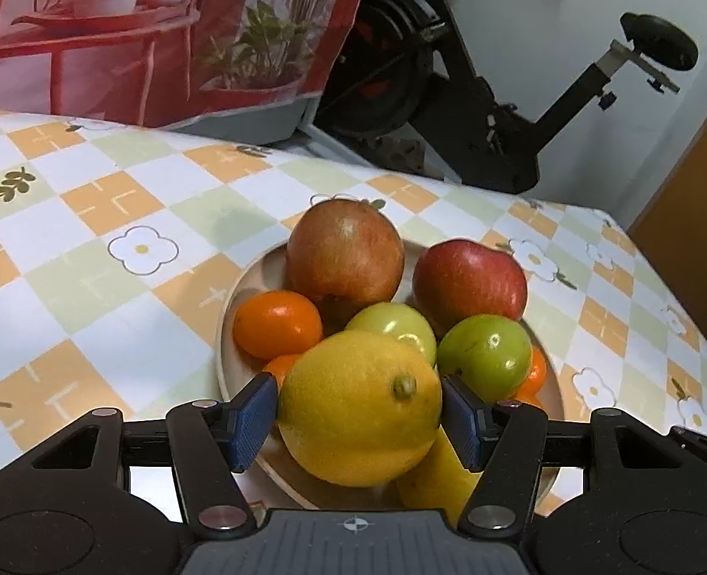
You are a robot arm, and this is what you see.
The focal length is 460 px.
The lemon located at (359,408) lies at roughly 13 centimeters from the camera.
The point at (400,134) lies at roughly 133 centimeters from the camera.
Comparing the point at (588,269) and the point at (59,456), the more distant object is the point at (588,269).
